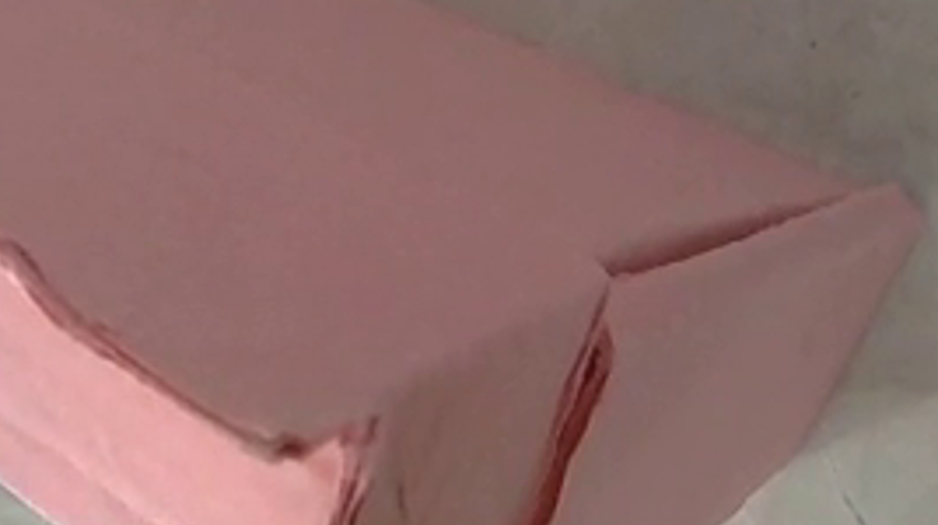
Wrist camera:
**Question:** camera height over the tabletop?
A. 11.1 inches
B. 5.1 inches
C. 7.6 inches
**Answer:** C

